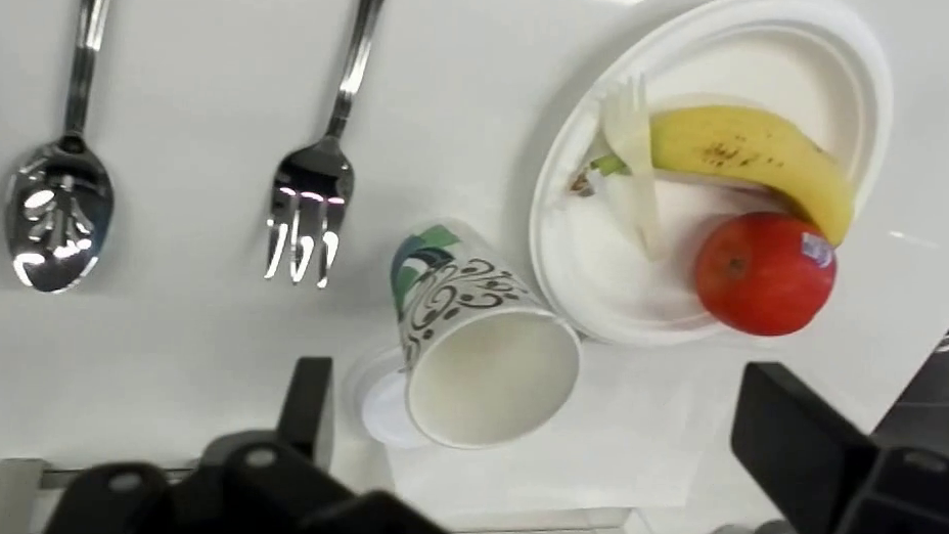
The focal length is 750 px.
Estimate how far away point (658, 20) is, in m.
0.393
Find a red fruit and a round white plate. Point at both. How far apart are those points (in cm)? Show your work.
Red fruit: pixel (765, 276), depth ≈ 44.9 cm
Round white plate: pixel (784, 51), depth ≈ 41.5 cm
Gap across the image ≈ 12.3 cm
Depth gap = 44.9 - 41.5 = 3.4 cm
Total distance = sqrt(gap across the image^2 + depth gap^2) = sqrt(12.3^2 + 3.4^2) = 12.8 cm
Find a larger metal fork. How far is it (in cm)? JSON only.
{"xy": [316, 175], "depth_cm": 39.5}
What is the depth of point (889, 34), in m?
0.426
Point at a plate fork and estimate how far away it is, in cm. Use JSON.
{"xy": [639, 183], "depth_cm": 42.9}
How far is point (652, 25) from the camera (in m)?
0.394
